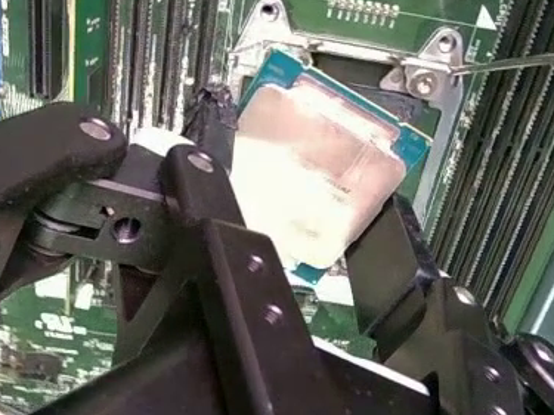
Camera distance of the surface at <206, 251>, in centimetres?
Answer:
8.7 cm
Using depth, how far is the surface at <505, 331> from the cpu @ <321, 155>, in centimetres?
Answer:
13.1 cm
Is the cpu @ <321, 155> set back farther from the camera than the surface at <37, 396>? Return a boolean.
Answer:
false
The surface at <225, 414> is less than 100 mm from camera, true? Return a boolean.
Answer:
true
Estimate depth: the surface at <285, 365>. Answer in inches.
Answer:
2.8 in
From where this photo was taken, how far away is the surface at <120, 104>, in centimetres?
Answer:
19.0 cm
